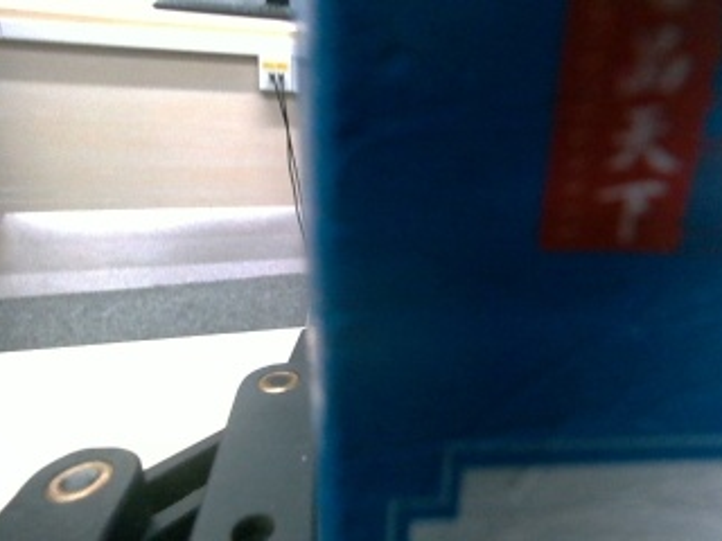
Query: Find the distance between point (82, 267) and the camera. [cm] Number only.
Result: 159.9
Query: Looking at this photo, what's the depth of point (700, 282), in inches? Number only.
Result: 1.8
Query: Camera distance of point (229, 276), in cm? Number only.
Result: 161.9
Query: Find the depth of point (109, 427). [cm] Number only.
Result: 31.3
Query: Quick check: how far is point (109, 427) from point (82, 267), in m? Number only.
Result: 1.473
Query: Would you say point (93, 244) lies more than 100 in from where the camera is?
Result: no
